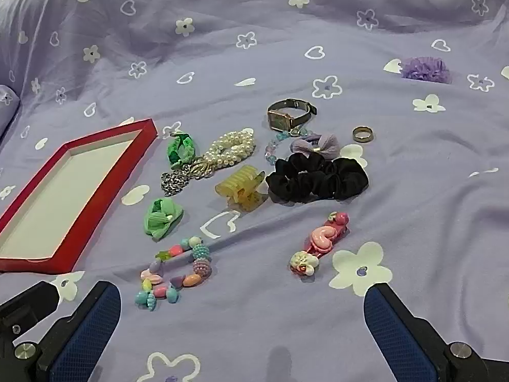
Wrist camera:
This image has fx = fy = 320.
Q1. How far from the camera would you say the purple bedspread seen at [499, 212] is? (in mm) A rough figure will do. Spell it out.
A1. One hundred eighty-four millimetres.

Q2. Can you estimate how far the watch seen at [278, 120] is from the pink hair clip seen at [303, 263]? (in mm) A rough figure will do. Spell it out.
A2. Two hundred twenty-one millimetres.

